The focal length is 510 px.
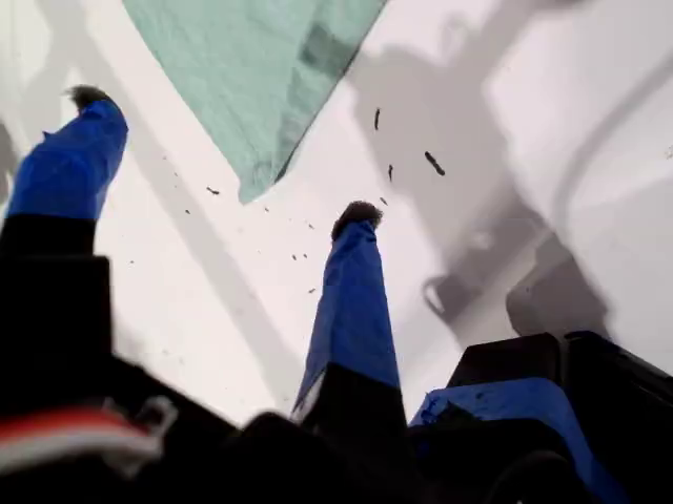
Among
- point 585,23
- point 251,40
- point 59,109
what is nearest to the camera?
point 585,23

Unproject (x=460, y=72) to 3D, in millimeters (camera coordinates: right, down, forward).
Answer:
(58, -82, 237)

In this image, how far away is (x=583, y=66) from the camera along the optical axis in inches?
8.47

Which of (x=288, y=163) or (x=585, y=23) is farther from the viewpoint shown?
(x=288, y=163)

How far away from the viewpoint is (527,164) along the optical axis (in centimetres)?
23.7

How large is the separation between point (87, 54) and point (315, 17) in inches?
7.03

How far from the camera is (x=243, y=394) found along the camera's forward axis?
0.37m

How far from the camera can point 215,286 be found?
34.8 cm

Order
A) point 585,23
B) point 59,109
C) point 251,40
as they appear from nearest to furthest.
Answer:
point 585,23, point 251,40, point 59,109

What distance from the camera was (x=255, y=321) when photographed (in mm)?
341

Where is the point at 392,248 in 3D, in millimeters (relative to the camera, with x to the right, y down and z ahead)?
(33, -2, 279)

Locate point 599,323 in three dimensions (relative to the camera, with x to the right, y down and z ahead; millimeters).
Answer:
(125, 34, 244)

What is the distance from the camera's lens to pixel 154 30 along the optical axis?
1.022 feet

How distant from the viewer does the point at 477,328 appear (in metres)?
0.27

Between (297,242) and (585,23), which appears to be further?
(297,242)

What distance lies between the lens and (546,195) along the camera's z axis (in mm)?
237

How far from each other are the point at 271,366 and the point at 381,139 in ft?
0.56

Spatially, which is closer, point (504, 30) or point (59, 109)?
point (504, 30)

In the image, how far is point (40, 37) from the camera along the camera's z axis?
0.37 meters

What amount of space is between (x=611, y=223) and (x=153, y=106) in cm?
26.9

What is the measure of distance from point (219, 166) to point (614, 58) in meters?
0.21

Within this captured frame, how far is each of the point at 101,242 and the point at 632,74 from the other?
0.36 meters

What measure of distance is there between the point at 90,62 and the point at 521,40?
0.28 metres
